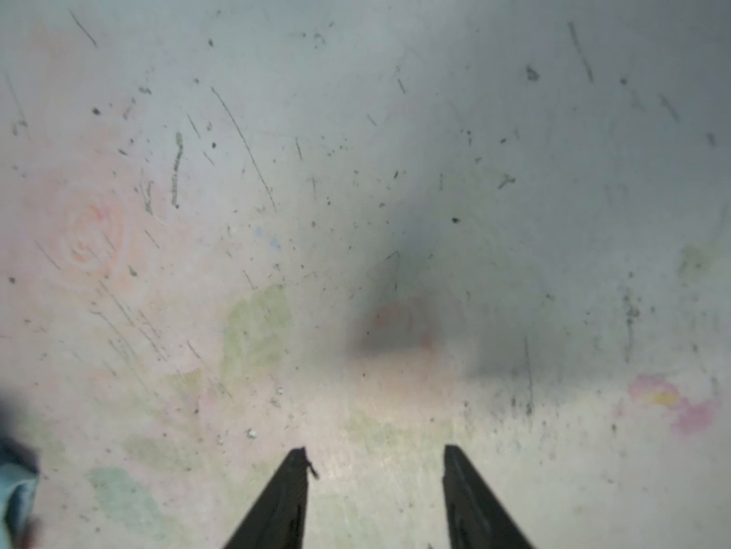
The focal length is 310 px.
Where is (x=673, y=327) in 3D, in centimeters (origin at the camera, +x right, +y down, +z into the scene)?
(10.2, 1.7, 10.1)

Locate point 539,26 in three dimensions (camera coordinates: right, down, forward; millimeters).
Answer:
(56, -74, 101)

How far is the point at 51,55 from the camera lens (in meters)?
0.140

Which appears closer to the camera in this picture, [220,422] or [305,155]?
[305,155]

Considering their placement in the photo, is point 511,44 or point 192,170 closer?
point 511,44

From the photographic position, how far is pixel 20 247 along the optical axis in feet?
0.510

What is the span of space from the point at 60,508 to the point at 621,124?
31.0 cm

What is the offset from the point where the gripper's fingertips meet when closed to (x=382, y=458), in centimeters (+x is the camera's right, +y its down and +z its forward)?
(0.5, 1.8, 3.3)

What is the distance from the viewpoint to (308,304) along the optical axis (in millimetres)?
127

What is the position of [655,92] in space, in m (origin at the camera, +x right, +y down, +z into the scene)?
(0.090, -0.053, 0.096)

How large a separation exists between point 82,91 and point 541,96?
0.187 meters

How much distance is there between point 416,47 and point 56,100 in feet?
0.527

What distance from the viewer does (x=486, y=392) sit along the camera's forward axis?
11.5 cm

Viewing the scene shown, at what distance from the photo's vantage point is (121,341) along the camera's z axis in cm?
14.8

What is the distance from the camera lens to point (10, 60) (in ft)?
0.477

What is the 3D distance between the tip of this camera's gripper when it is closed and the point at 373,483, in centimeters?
4.5

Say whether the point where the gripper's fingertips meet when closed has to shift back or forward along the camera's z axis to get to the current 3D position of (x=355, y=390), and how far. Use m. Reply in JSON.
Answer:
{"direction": "forward", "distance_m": 0.033}

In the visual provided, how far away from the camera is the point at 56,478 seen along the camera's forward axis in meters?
0.167

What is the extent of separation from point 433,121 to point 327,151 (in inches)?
1.59

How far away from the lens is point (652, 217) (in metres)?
0.100

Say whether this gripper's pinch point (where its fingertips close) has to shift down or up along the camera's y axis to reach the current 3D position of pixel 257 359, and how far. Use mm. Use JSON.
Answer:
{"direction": "up", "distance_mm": 19}

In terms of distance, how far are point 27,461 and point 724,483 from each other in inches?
12.65

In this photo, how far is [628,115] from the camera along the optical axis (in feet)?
0.323

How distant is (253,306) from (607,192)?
13.6cm
